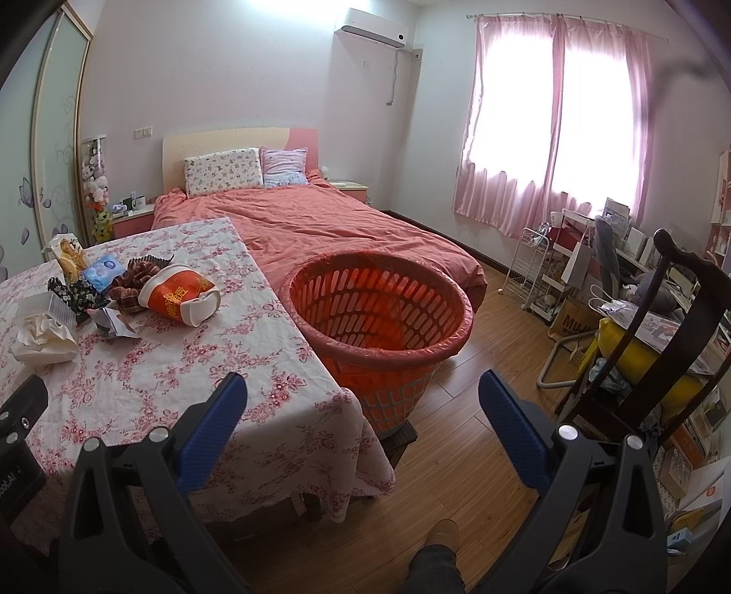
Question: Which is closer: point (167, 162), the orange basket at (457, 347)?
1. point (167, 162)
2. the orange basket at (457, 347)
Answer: 2. the orange basket at (457, 347)

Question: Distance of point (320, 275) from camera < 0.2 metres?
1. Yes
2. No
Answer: 2. No

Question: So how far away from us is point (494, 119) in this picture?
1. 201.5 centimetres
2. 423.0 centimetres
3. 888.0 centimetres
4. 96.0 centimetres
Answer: 1. 201.5 centimetres

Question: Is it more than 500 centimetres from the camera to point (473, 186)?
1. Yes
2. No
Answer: 2. No

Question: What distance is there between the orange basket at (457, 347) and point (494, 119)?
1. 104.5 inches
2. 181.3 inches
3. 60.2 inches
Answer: 1. 104.5 inches

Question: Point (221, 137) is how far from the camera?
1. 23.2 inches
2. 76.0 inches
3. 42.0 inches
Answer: 2. 76.0 inches

